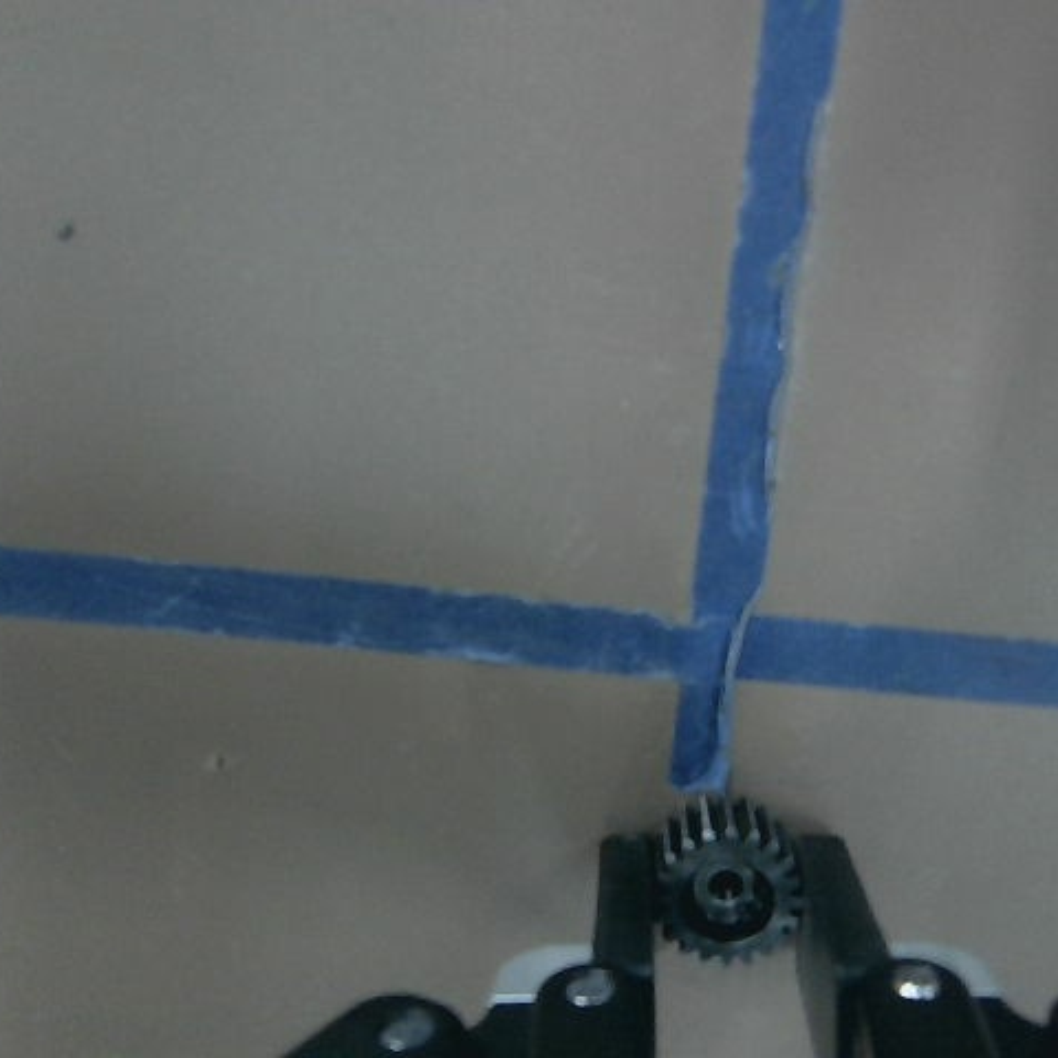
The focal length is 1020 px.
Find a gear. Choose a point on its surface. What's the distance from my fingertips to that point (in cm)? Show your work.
Where the fingertips would meet: pixel (722, 899), depth: about 16.0 cm
Gear: pixel (728, 869), depth: about 14.6 cm
Forward = object depth - fingertip depth = 14.6 - 16.0 = -1.4 cm
Right of the fingertips: about 0.0 cm
Down from the fingertips: about -0.9 cm
Total distance = sqrt(forward^2 + right^2 + down^2) = sqrt((-1.4)^2 + 0.0^2 + (-0.9)^2) = 1.7 cm
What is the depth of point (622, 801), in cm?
15.3
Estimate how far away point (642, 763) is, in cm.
15.2
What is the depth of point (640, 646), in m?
0.15
